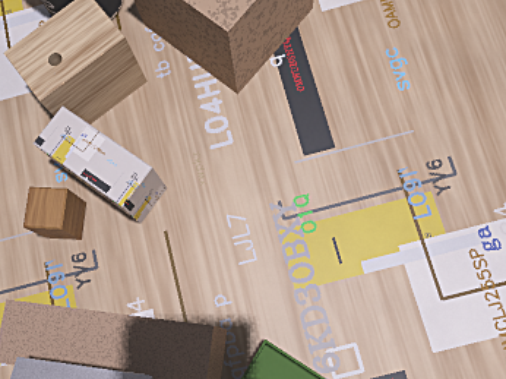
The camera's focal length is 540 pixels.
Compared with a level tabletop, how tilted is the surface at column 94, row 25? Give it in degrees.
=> 0
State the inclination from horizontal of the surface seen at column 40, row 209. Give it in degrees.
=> 0
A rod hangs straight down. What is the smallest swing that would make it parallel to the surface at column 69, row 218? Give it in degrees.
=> 2
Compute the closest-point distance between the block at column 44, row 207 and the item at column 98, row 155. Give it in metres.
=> 0.011
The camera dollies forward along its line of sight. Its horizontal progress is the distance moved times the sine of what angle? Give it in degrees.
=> 16
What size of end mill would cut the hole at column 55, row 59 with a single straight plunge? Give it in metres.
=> 0.010
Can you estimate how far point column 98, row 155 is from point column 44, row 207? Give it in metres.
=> 0.053
